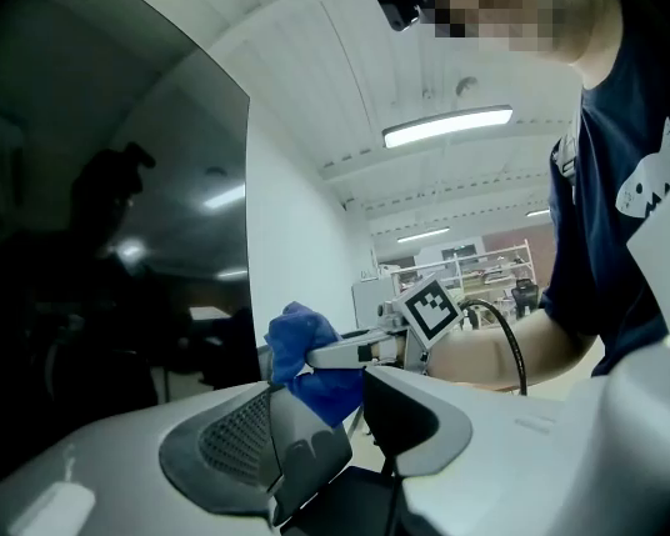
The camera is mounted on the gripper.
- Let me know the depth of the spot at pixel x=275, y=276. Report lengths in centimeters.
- Approximately 95.6 cm.
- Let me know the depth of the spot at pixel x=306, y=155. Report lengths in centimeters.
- Approximately 187.5 cm.
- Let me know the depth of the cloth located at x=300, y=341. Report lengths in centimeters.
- Approximately 21.7 cm.
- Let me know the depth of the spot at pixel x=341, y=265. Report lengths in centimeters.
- Approximately 211.0 cm.
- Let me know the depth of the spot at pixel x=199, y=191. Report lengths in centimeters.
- Approximately 18.2 cm.
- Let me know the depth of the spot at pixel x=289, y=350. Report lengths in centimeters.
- Approximately 21.3 cm.
